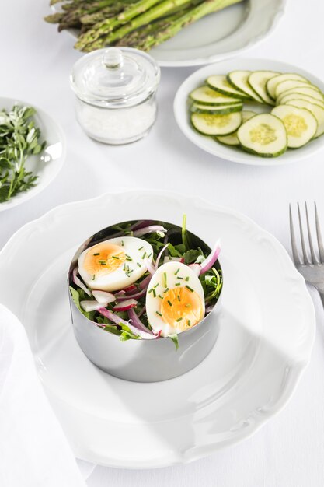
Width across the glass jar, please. roughly 7.9 centimetres
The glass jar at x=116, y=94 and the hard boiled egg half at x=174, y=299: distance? roughly 23.1 centimetres
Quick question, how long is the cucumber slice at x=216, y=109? roughly 4.3 centimetres
